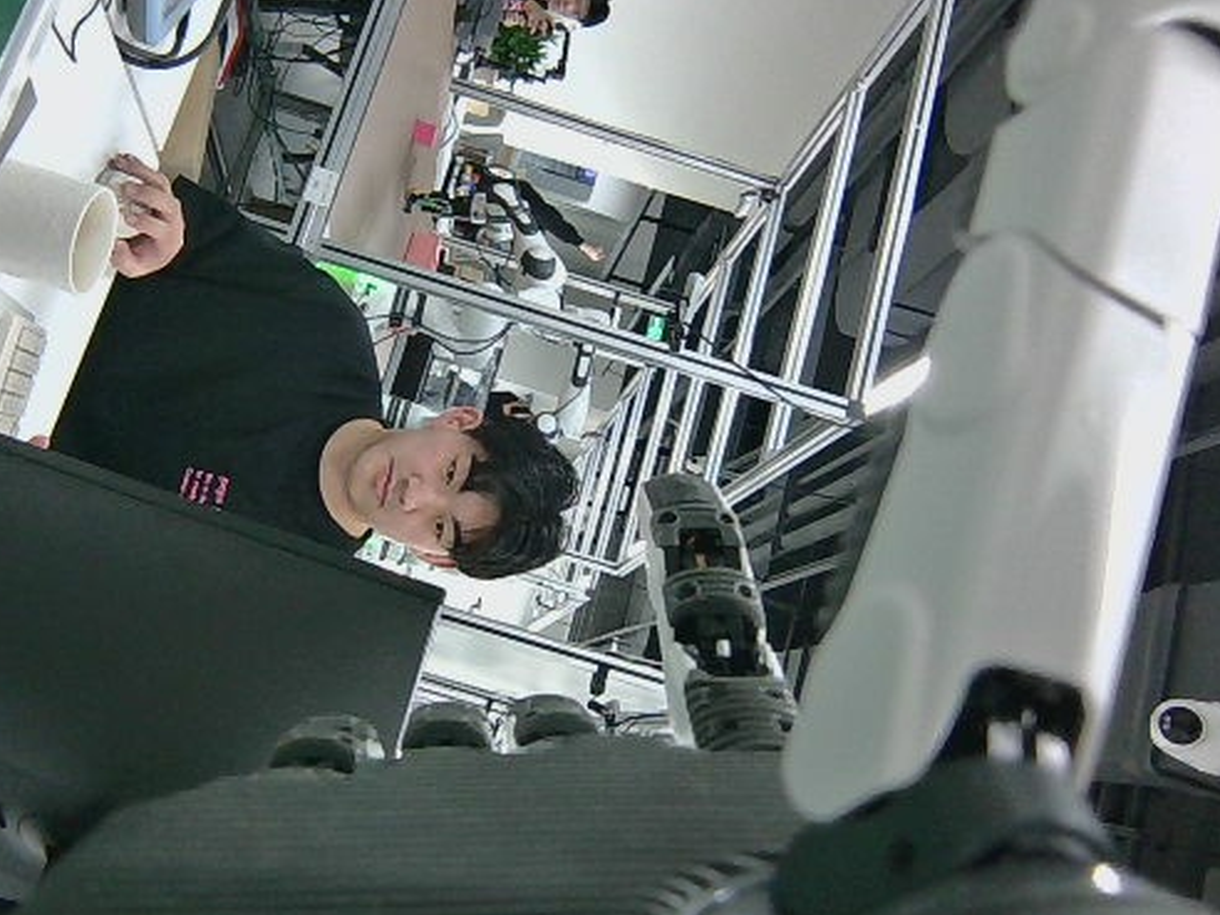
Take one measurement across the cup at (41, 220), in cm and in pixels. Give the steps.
True span ≈ 8.0 cm
Edge pixels: (25, 279), (56, 171)
Span in pixels = √((56 − 25)² + (279 − 171)²) = 112 px
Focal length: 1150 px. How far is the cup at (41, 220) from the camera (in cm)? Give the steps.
Distance from the camera = focal length × true span / span in pixels = 1150 × 8.0 / 112 = 82.1 cm
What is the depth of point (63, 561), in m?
0.518
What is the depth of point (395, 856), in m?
0.110
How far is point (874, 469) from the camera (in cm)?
11.0
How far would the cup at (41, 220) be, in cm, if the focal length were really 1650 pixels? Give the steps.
Distance from the camera = focal length × true span / span in pixels = 1650 × 8.0 / 112 = 117.9 cm
